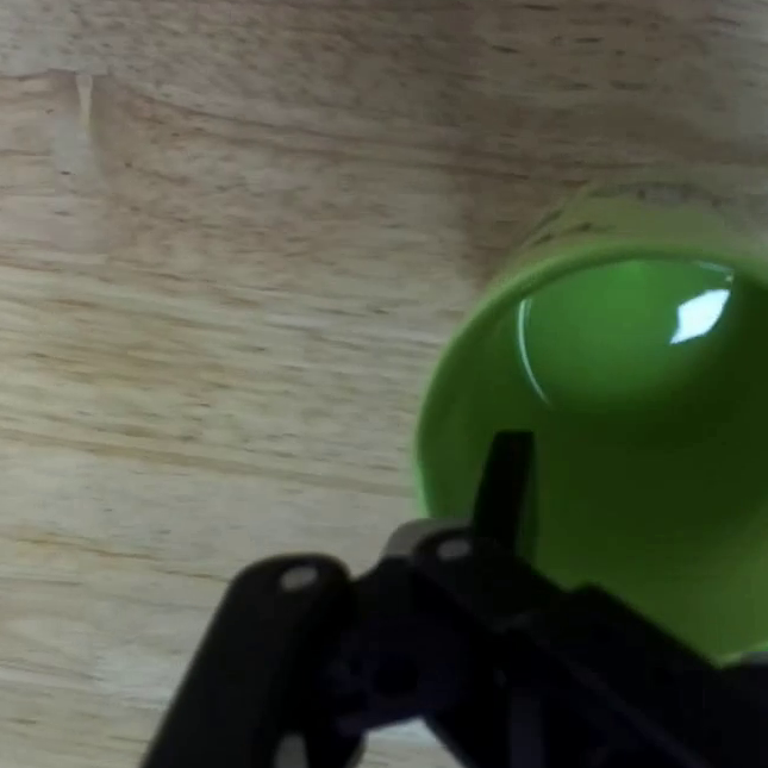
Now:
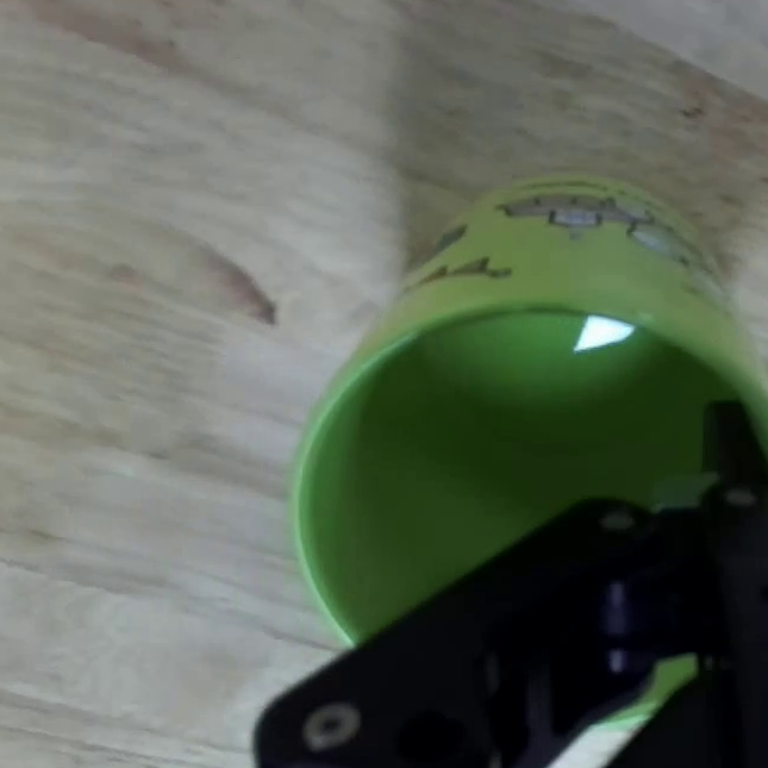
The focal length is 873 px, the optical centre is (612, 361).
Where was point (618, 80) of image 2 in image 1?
out of view
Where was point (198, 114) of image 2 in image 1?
out of view
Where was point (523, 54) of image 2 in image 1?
out of view
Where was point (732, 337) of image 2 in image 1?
moved
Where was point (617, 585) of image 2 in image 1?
on the gripper
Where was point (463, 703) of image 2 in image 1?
on the gripper
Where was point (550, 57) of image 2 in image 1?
out of view
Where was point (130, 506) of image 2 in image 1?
out of view
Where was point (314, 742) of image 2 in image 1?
on the gripper
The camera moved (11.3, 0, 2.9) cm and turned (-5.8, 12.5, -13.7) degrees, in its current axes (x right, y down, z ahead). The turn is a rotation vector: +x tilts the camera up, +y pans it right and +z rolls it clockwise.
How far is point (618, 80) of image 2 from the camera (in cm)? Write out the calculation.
Match in image 1: out of view, so can't triangulate
Depth: about 20.7 cm
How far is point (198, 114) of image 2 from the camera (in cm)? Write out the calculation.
Match in image 1: out of view, so can't triangulate
Depth: about 20.4 cm
